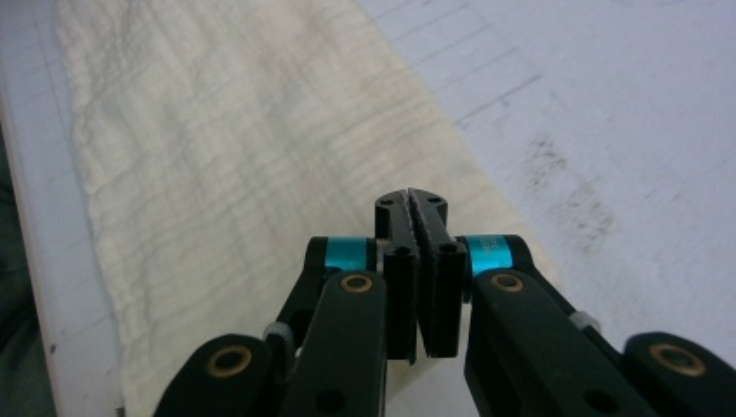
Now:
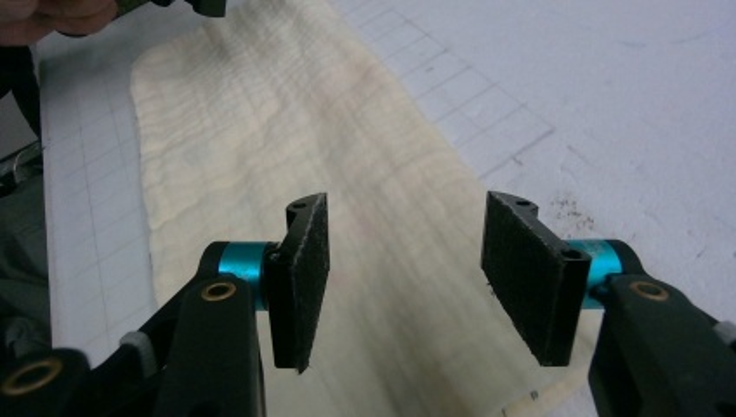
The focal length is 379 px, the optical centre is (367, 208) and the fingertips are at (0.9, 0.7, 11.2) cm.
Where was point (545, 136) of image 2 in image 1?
[532, 81]
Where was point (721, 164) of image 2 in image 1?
[677, 121]
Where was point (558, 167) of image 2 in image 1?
[539, 111]
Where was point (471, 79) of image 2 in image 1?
[466, 17]
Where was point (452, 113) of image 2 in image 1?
[445, 50]
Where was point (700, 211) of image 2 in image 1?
[654, 159]
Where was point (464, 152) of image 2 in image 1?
[454, 89]
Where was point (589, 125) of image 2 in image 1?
[574, 74]
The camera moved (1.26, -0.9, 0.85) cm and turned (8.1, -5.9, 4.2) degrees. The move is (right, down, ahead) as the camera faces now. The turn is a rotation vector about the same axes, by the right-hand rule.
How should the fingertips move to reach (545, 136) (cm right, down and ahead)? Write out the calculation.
Same point in image 1: (532, 81)
Lens distortion: small
With the camera's turn undone = (532, 81) rotated by (-8.1, 5.9, -4.2) degrees = (565, 120)
Shift in x = 565 - 545 = 20 px
Pixels from centre = 565 - 367 = 198 px
Depth = (focal length * move right - pixels from centre * move ahead) / shift = (379 * 1.26 - 198 * 0.85) / 20 = (477.54 - 168.3) / 20 = 309.24 / 20 = 15.5 cm
Right of the camera = (x - centre x) * depth / focal length = (545 - 367) * 15.5 / 379 = 7.3 cm
Down from the camera = (y - centre y) * depth / focal length = (136 - 208) * 15.5 / 379 = -2.9 cm
Offset = (right, down, depth) - fingertips = (7.3, -2.9, 15.5) - (0.9, 0.7, 11.2) = (6.4, -3.6, 4.3) cm
Would closing now pinch that exact spot? no
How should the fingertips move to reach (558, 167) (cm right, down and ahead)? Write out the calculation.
Same point in image 1: (539, 111)
Lens distortion: small
With the camera's turn undone = (539, 111) rotated by (-8.1, 5.9, -4.2) degrees = (577, 149)
Shift in x = 577 - 558 = 19 px
Pixels from centre = 577 - 367 = 210 px
Depth = (focal length * move right - pixels from centre * move ahead) / shift = (379 * 1.26 - 210 * 0.85) / 19 = (477.54 - 178.5) / 19 = 299.04 / 19 = 15.7 cm
Right of the camera = (x - centre x) * depth / focal length = (558 - 367) * 15.7 / 379 = 7.9 cm
Down from the camera = (y - centre y) * depth / focal length = (167 - 208) * 15.7 / 379 = -1.7 cm
Offset = (right, down, depth) - fingertips = (7.9, -1.7, 15.7) - (0.9, 0.7, 11.2) = (7.0, -2.4, 4.5) cm
Would closing now pinch that exact spot? no
